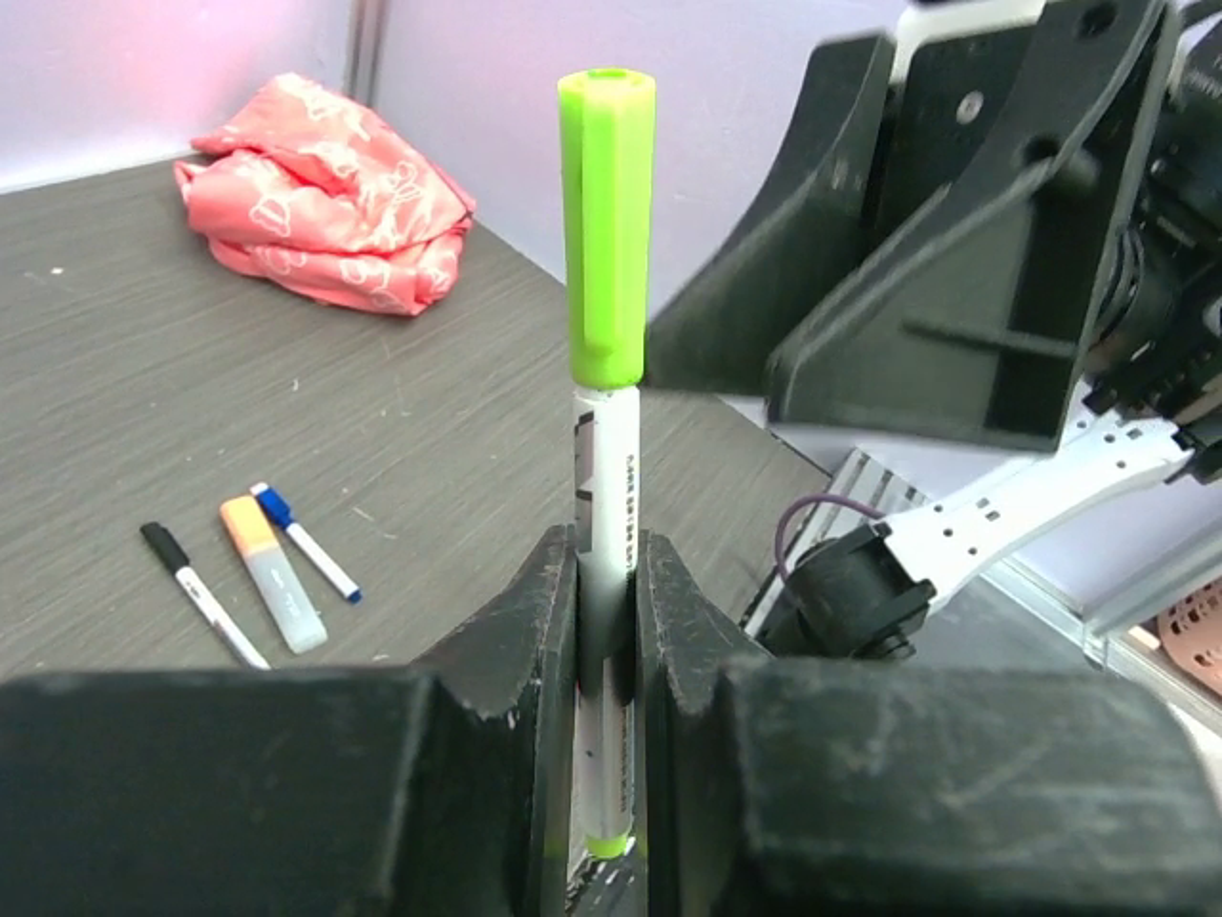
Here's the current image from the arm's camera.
Input: How long would the green cap located at <608, 106> be if I held it up to a ruler?
Output: approx. 4.1cm
Input: What gripper opening do I need for the green cap located at <608, 106>?
Output: approx. 1.1cm
Input: Estimate how far from the lens the blue pen located at <277, 511> is.
Output: approx. 50.7cm
